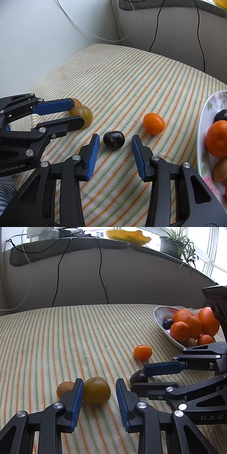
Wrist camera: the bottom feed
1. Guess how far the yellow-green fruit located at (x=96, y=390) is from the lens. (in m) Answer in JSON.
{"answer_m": 0.119}
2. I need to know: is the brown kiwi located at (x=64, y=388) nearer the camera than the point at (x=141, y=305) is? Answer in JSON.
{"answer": true}
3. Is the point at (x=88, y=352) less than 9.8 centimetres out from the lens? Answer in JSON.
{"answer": false}
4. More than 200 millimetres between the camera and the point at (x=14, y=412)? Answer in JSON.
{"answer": false}
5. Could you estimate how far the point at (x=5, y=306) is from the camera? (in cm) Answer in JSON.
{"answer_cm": 32.5}
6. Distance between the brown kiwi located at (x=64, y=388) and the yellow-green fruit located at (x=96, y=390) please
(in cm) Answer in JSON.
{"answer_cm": 3.4}
